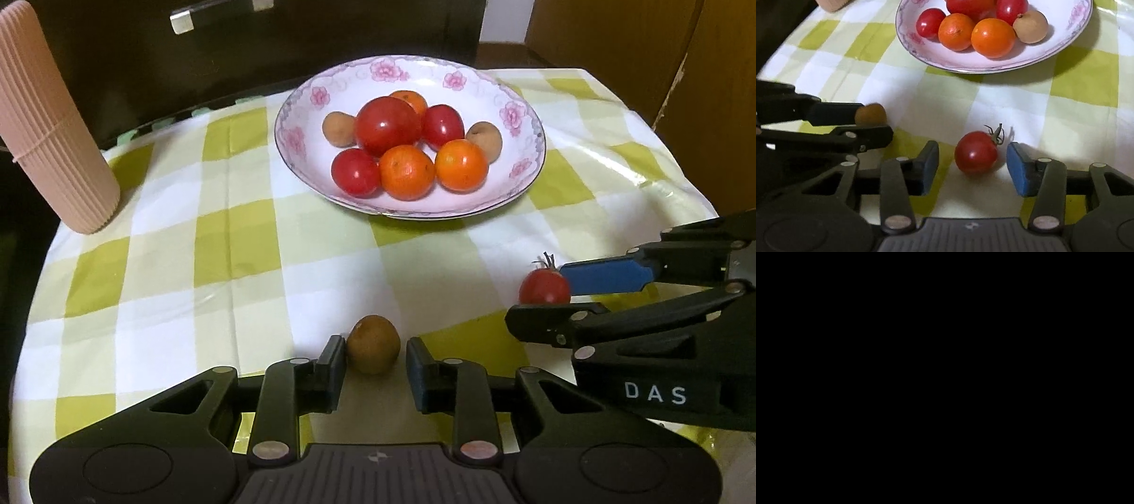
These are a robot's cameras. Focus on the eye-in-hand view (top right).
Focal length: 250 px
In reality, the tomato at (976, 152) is 0.03 metres wide.
